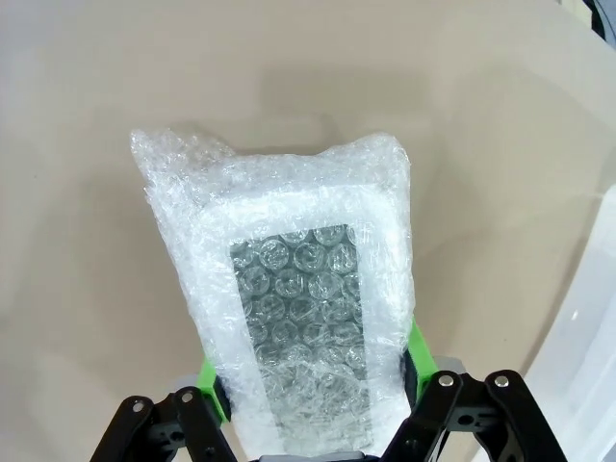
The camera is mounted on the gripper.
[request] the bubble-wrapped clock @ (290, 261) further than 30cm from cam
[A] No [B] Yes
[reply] [A] No
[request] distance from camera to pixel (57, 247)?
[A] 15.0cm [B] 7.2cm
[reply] [A] 15.0cm
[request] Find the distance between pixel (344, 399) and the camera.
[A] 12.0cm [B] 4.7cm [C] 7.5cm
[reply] [A] 12.0cm
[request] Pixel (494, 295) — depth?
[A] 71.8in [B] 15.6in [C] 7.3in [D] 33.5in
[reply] [C] 7.3in
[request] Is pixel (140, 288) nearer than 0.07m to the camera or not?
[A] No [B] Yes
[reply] [A] No
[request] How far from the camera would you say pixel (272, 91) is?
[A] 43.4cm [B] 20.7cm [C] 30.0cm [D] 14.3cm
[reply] [D] 14.3cm
